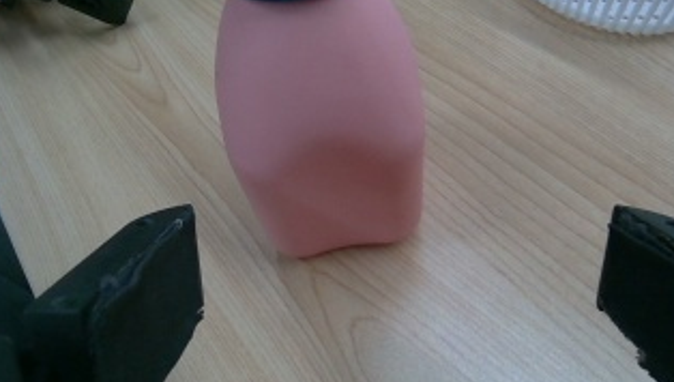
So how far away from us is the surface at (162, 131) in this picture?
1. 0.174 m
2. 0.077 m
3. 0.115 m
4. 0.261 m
4
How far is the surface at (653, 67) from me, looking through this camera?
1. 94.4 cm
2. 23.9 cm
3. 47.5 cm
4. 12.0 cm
2
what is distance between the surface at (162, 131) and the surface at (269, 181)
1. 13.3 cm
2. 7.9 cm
1
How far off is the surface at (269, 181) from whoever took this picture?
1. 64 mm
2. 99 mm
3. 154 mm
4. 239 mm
3
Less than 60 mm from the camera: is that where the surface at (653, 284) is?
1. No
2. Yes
1
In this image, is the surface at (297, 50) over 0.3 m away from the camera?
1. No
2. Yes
1
